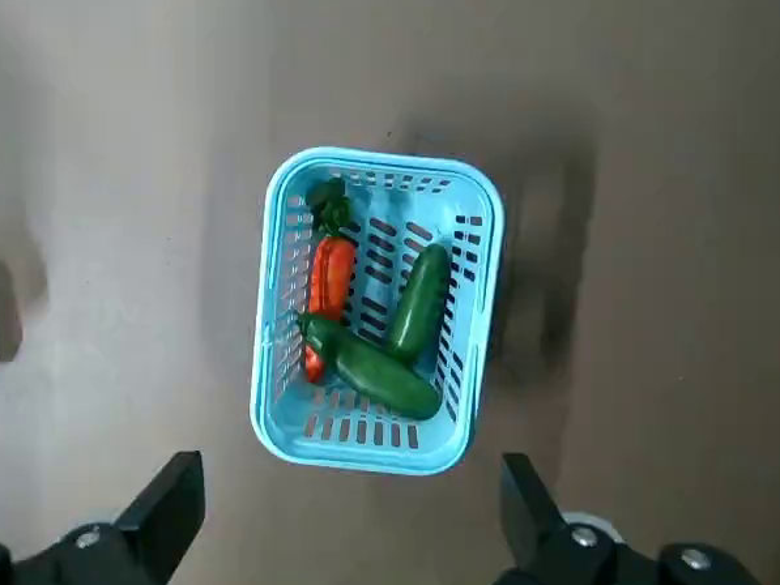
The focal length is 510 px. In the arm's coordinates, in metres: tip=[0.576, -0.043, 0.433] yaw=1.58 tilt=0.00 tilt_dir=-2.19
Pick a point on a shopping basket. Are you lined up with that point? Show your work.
Shopping basket: at (277, 291)
Going straight down, the gripper lands at: (378, 285)
Offset right in the image ≈ -0.086 m
Offset up in the image ≈ 0.013 m
Image right, in the arm's axes = (cos(yaw), sin(yaw)) = (cos(1.58), sin(1.58)) = (-0.009, 1.000)
Image up, in the arm's axes = (-sin(yaw), cos(yaw)) = (-1.000, -0.009)
Move = offset right × image right + offset up × image up = -0.086 × (-0.009, 1.000) + 0.013 × (-1.000, -0.009) = (-0.012, -0.086) m
Target = tip + move = (0.576, -0.043) + (-0.012, -0.086) = (0.564, -0.129) m
Length of the move = √((-0.012)² + (-0.086)²) = 0.087 m
Lined up (within 0.02 m)? 0.087 ≥ 0.02, so no
